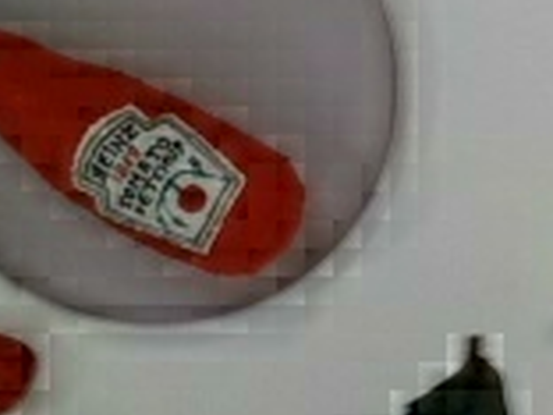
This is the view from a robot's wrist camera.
Query: How distant is the surface at (118,292) from the surface at (306,147) in metres?
Result: approximately 0.120 metres
Query: What depth would a depth sensor at the camera report for the surface at (33,62) in metres?
Result: approximately 0.537 metres
Query: Estimate the camera's range to the surface at (242,317). (in metres)
Result: approximately 0.565 metres
Query: How far is the surface at (33,62) to the surface at (239,235) in metres?
Result: approximately 0.125 metres
Query: Between the surface at (12,232) and the surface at (381,175), how far is it in metres?
Result: approximately 0.189 metres
